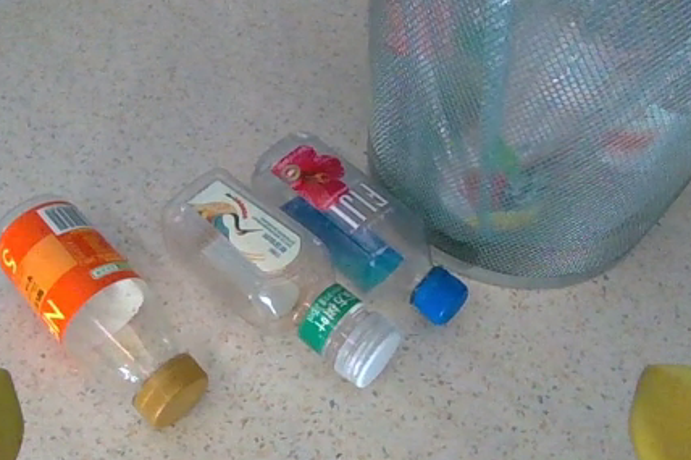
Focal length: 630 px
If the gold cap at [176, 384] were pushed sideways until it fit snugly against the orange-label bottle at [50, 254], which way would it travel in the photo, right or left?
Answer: left
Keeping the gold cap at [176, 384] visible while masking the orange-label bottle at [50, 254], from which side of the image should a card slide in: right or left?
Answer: left
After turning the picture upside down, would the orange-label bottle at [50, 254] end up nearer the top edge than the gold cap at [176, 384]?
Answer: no
